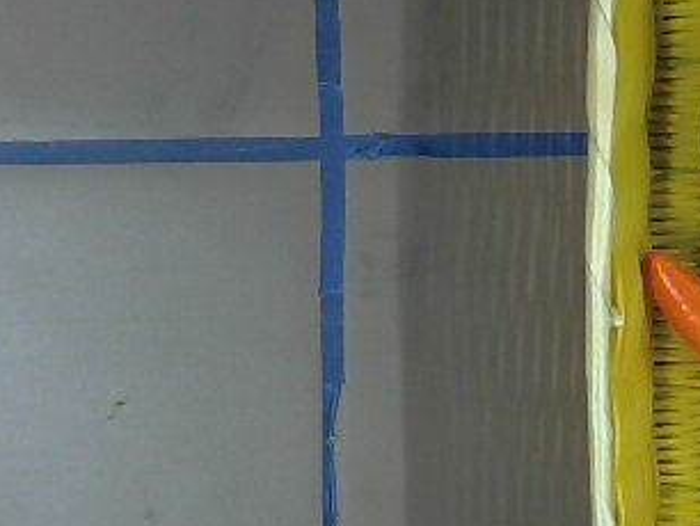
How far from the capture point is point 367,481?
0.456m

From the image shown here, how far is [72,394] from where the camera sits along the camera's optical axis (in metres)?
0.452

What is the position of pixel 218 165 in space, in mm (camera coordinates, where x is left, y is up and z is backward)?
(54, 40, -435)

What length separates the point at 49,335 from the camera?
44.8 centimetres

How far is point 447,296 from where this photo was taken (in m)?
0.443

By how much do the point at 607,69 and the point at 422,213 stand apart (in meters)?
0.105

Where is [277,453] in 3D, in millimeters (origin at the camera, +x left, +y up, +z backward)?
(31, -82, -455)

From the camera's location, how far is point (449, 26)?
42.5 centimetres

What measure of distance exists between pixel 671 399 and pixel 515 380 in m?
0.064

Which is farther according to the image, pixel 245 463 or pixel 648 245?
pixel 245 463

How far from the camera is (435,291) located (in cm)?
44.2

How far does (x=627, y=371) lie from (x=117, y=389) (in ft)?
0.690

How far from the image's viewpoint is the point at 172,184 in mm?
437

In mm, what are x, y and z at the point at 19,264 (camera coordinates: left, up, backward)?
(138, -1, -443)

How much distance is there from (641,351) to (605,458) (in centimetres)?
5.6

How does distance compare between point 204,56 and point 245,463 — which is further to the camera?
point 245,463

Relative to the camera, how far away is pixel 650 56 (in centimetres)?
41.1

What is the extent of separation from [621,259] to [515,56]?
0.098 metres

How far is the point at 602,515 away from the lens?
38.1 centimetres

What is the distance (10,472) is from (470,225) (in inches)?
8.83
